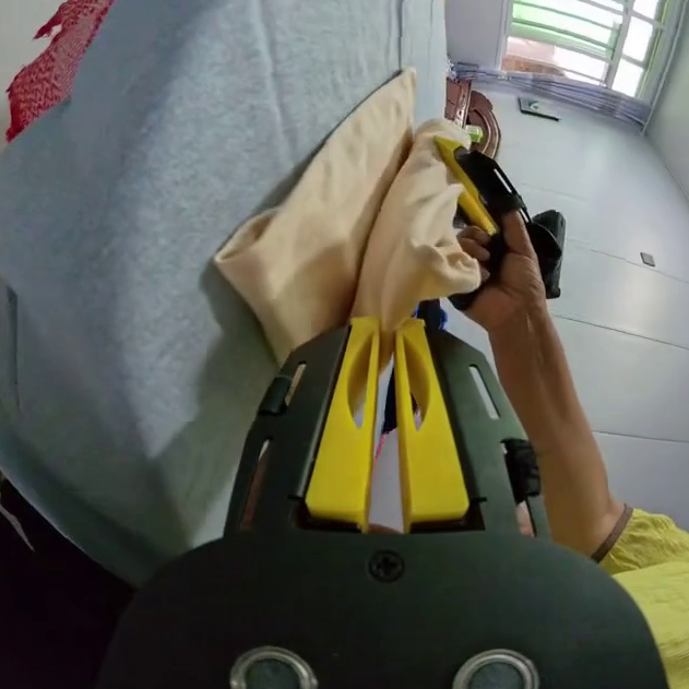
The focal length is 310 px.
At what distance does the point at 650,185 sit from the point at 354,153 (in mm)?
4375

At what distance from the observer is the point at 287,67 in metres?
0.157

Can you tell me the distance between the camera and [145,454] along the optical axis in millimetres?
137

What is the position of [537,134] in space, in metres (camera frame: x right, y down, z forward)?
(2.236, -2.511, 2.664)

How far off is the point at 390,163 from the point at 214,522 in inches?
15.54

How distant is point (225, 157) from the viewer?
0.472 ft

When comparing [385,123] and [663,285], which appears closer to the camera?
[385,123]

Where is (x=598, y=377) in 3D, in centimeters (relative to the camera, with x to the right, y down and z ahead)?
(166.2, 24.2, 158.3)

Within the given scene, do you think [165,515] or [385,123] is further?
[385,123]

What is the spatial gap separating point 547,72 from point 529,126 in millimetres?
1427

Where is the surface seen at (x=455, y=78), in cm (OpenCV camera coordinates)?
(144.7, -376.7, 315.1)

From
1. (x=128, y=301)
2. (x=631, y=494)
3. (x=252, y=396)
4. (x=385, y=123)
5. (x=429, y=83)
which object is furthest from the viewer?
(x=631, y=494)

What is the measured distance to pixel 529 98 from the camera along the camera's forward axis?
3024 mm

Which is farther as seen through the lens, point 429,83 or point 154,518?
point 429,83

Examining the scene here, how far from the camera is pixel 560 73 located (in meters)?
2.657

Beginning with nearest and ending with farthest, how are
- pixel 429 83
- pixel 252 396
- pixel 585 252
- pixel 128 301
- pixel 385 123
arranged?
pixel 128 301
pixel 252 396
pixel 385 123
pixel 429 83
pixel 585 252

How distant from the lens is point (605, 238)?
6.448 feet

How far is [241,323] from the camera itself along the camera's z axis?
200 millimetres

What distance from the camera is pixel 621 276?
1.806 meters

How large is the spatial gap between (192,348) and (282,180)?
13.1 cm

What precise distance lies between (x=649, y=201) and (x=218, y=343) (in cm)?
416.2

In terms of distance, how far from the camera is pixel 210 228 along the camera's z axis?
151 millimetres

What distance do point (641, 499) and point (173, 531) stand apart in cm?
239.7
